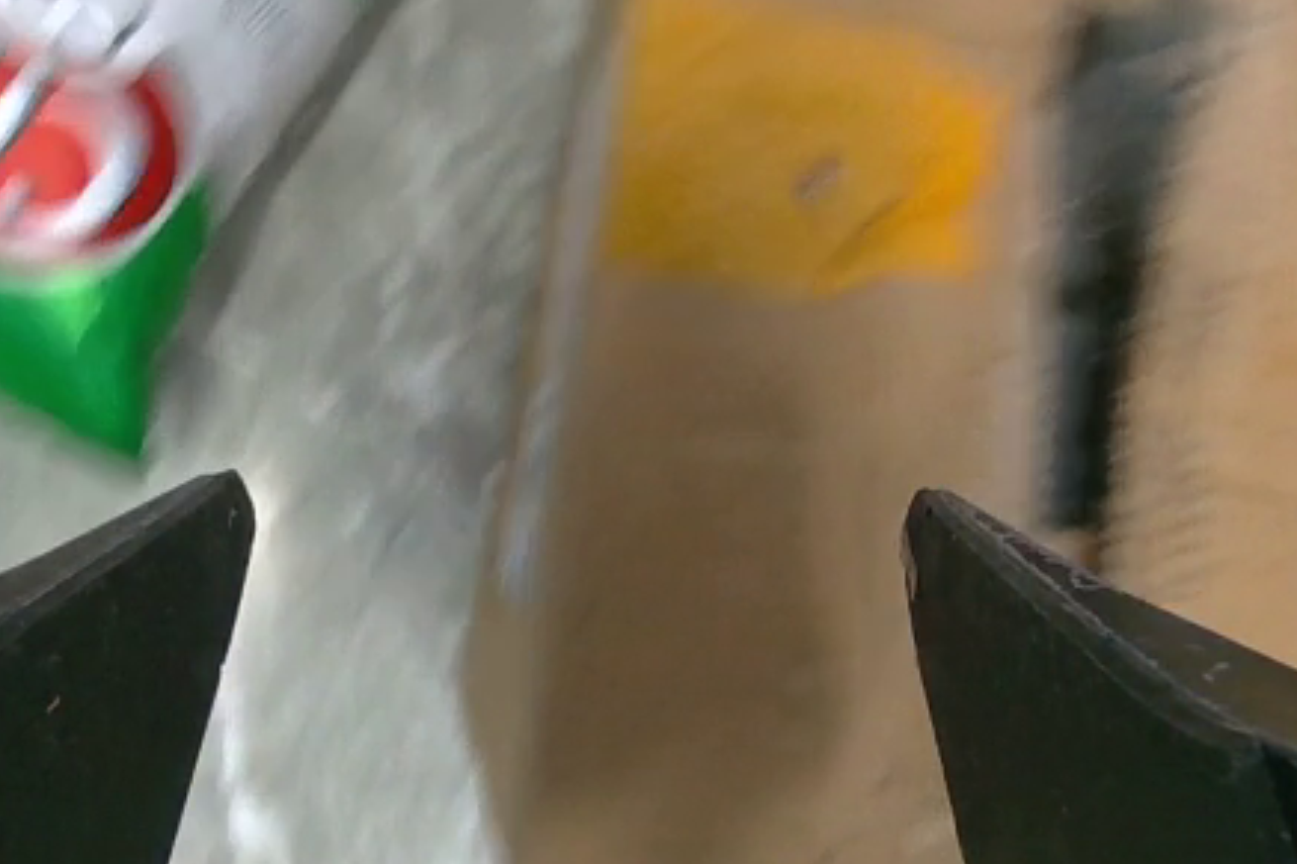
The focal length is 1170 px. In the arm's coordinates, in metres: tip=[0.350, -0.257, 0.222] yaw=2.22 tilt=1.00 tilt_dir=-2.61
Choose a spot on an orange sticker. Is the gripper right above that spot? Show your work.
Orange sticker: pixel (796, 149)
Going straight down, the gripper lands at: (550, 509)
Error right in the picture: about 0.039 m
Error up in the picture: about 0.057 m
Picture right, in the arm's axes = (cos(yaw), sin(yaw)) = (cos(2.22), sin(2.22)) = (-0.605, 0.797)
Picture up, in the arm's axes = (-sin(yaw), cos(yaw)) = (-0.797, -0.605)
Move = error right * picture right + error up * picture up = 0.039 * (-0.605, 0.797) + 0.057 * (-0.797, -0.605) = (-0.069, -0.003) m
Goal = tip + move = (0.350, -0.257) + (-0.069, -0.003) = (0.281, -0.260) m
Distance to move = sqrt((-0.069)^2 + (-0.003)^2) = 0.069 m
Lined up (within 0.02 m)? 0.069 >= 0.02, so no
